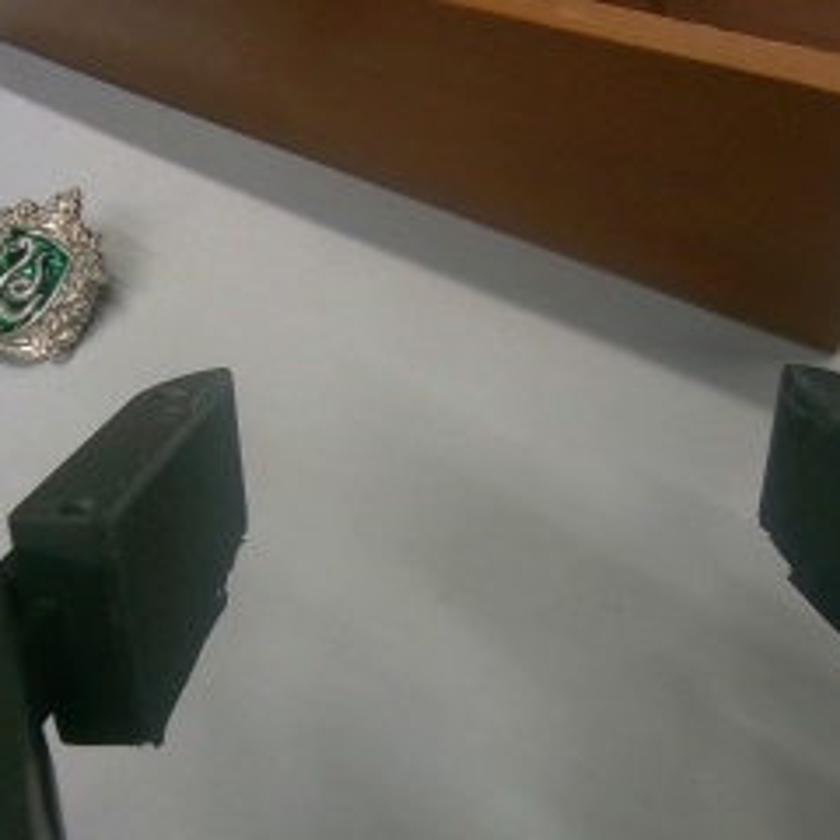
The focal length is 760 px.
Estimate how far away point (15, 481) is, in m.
0.15
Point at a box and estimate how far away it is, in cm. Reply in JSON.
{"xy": [694, 141], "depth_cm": 10.7}
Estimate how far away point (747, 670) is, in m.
0.11
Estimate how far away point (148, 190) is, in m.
0.18
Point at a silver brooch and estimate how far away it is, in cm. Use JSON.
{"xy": [36, 271], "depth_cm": 16.2}
